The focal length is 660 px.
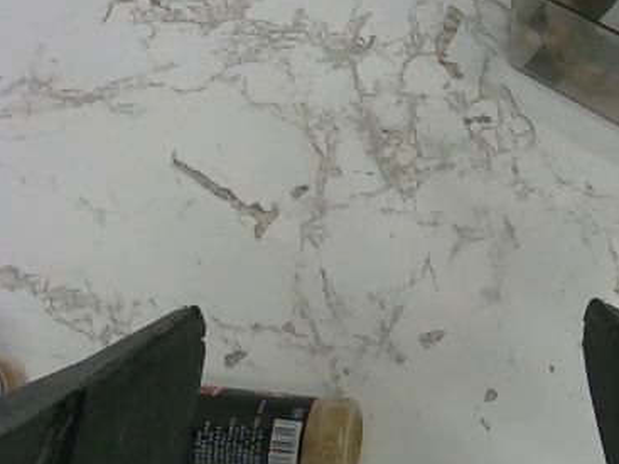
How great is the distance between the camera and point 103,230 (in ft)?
1.069

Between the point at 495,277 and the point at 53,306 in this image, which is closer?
the point at 495,277

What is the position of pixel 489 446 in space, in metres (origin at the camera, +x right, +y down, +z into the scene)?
(0.072, 0.086, 0.257)

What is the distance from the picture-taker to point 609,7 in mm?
231

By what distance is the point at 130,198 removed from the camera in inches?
12.88

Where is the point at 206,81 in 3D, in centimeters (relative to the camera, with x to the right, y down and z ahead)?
(-5.0, -7.4, 33.6)

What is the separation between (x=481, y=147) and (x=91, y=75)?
0.657 ft

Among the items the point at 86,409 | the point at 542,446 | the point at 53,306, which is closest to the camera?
the point at 86,409

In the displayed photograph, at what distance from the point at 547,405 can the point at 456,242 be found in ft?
0.256

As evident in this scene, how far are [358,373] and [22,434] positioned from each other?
20.3 centimetres

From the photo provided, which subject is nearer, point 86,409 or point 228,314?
point 86,409

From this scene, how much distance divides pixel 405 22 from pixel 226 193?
119 millimetres

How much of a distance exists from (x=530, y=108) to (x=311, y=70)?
106mm

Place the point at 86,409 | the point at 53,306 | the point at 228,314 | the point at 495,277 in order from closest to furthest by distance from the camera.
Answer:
the point at 86,409 < the point at 495,277 < the point at 228,314 < the point at 53,306

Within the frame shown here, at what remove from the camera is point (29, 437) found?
3.36 inches

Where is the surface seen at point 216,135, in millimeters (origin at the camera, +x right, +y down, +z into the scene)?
(-43, -46, 326)

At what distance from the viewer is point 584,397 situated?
0.253 meters

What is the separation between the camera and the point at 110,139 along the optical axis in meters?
0.339

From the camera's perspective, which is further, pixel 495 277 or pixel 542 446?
pixel 495 277

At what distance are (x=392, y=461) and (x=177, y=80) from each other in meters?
0.208

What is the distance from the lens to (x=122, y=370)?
11.1 cm

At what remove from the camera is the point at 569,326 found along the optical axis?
0.860 feet

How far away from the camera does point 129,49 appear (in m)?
0.352
